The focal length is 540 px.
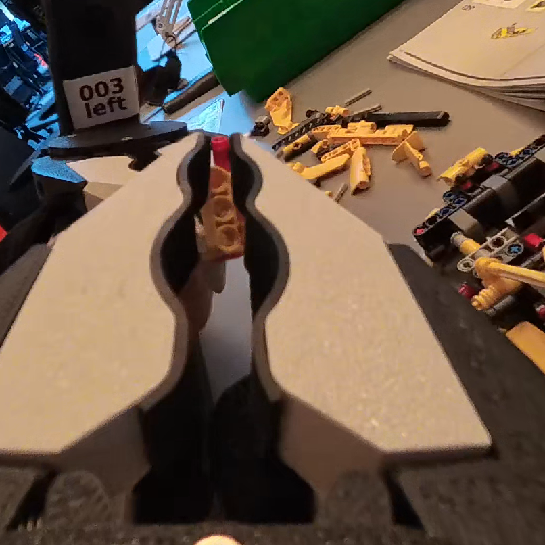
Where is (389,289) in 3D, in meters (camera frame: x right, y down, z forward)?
(0.018, 0.002, 0.089)

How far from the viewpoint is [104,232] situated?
96 millimetres

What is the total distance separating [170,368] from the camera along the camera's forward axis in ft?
0.246

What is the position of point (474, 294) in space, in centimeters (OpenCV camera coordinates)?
(8.5, 0.7, 24.5)

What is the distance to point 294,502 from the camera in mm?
240

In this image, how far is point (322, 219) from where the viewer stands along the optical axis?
0.103m

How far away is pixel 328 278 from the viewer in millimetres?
91

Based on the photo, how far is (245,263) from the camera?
11.2cm

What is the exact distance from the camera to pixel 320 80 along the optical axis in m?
0.524

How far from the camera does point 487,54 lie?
1.259ft

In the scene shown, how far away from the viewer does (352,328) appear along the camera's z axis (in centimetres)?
8.2
